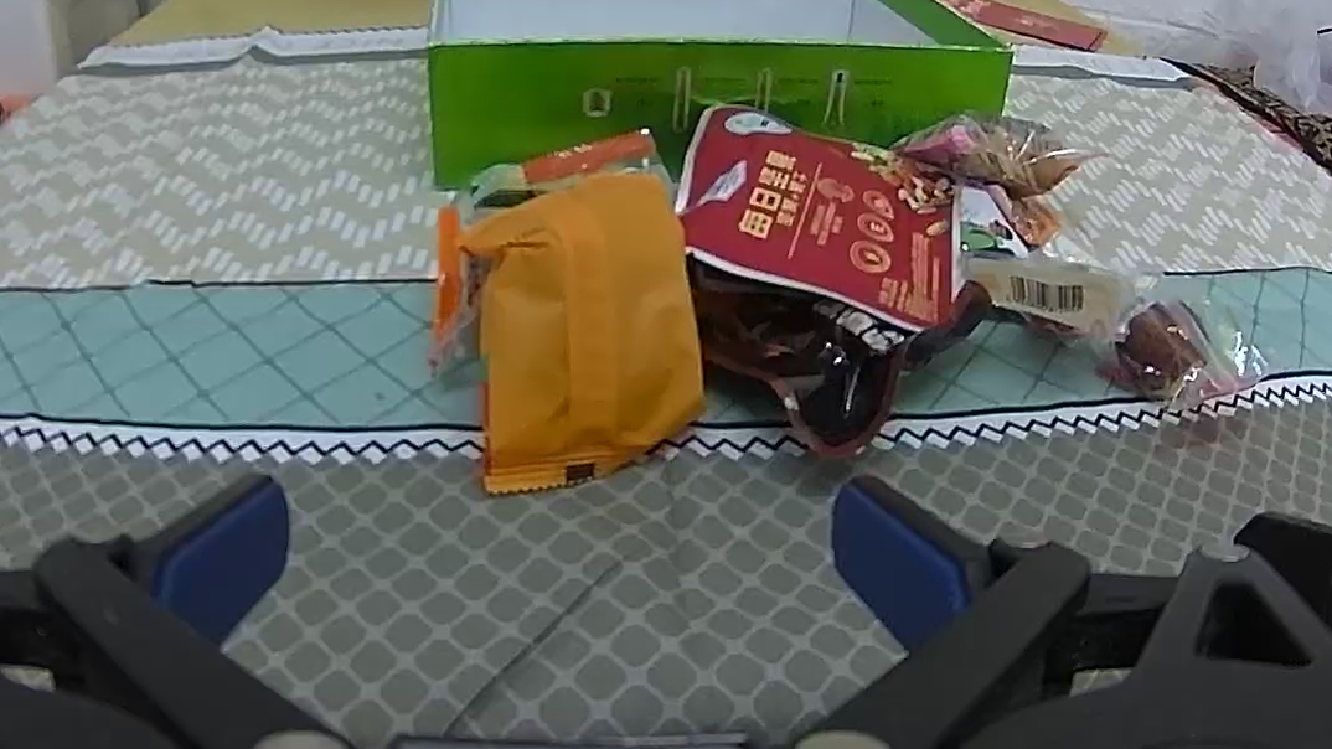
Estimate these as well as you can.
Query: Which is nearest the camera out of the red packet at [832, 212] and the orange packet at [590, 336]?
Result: the orange packet
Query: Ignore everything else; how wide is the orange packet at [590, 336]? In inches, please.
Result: 2.5 inches
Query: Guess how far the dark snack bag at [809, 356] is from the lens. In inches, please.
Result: 11.2 inches
